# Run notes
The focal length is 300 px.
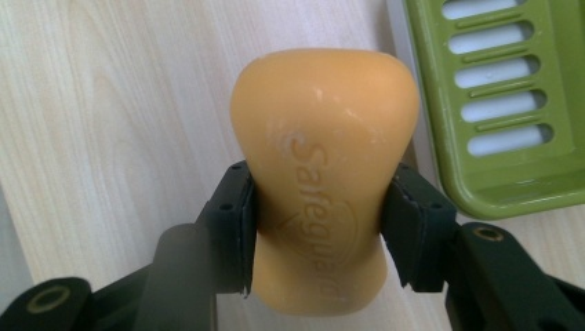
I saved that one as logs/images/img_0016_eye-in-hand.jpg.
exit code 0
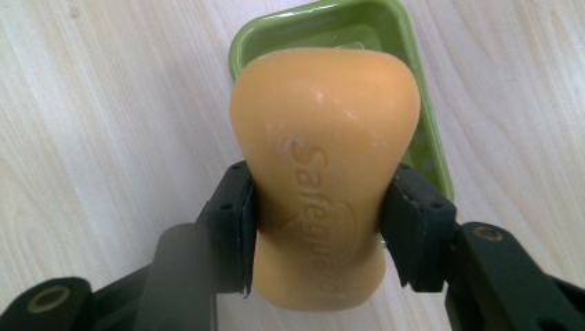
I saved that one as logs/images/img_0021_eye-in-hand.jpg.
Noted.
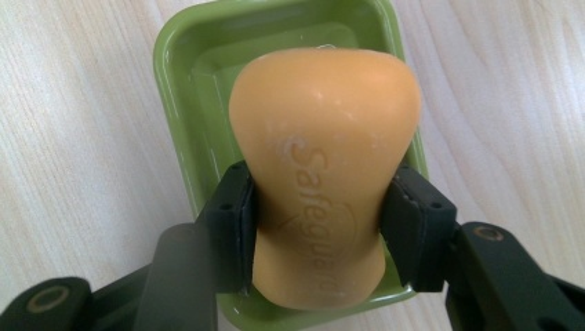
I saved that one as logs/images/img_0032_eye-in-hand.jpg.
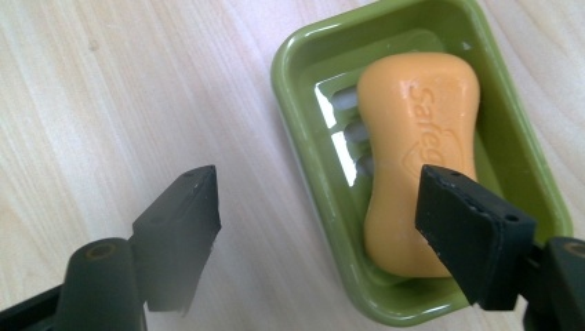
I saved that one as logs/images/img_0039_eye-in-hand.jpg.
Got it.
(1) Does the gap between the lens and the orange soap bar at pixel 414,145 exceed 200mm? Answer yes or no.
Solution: No.
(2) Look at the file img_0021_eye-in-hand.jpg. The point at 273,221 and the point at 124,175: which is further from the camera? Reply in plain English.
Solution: It would be the point at 124,175.
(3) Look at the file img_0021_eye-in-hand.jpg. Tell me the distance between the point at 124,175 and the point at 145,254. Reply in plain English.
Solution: I'd say 51mm.
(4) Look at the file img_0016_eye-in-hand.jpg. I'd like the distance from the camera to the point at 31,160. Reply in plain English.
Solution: I'd say 165mm.
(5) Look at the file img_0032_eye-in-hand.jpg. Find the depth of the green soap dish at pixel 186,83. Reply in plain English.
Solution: Roughly 119mm from the viewpoint.
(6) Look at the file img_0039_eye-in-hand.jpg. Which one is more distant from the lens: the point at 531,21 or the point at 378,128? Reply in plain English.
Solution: Probably the point at 531,21.
